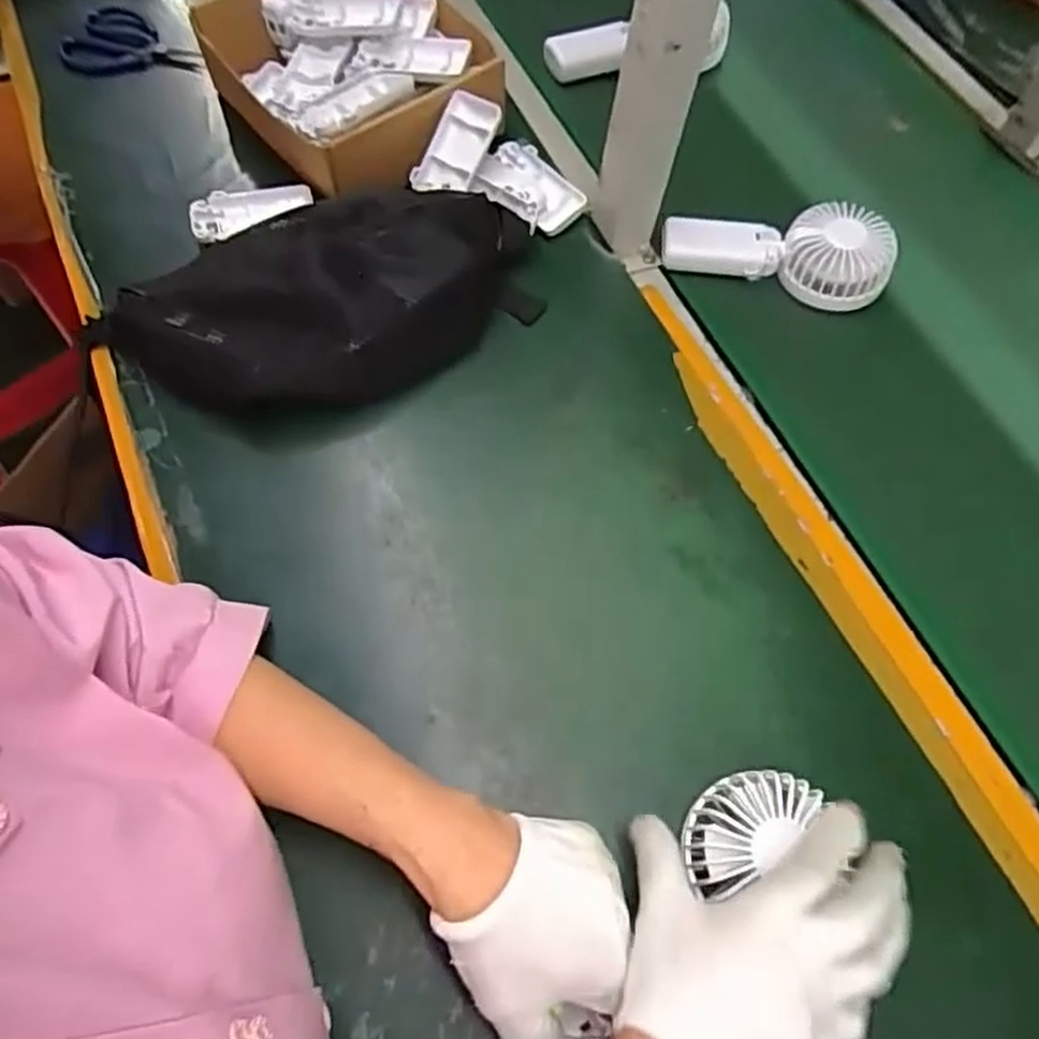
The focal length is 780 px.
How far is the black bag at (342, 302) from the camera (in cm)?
55.5
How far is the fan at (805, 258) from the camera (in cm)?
64.1
